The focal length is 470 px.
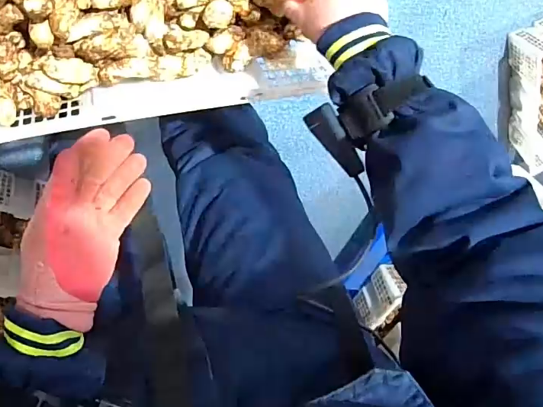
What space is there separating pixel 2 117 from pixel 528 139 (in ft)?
4.801

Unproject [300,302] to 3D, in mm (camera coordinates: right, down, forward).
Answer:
(32, 102, 485)

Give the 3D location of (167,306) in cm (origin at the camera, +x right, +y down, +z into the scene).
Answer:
(-9.5, 9.5, 42.1)

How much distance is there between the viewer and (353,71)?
36.9cm

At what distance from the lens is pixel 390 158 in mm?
362

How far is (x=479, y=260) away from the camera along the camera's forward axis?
32.1cm

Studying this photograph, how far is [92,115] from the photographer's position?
0.489 m

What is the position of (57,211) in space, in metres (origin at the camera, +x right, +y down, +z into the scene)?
(-0.150, 0.005, 0.306)

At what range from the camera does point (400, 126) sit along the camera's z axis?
35.6 centimetres

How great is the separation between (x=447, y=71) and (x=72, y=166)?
3.835 feet

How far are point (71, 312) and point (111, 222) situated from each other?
0.086 metres

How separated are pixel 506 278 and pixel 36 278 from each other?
33.0 centimetres

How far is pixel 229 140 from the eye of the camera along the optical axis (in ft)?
2.203

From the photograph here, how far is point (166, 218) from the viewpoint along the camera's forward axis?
711 millimetres

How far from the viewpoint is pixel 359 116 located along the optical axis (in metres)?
0.392

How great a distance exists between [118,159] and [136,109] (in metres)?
0.158

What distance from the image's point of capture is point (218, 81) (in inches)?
20.74

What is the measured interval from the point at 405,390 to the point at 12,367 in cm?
25.4
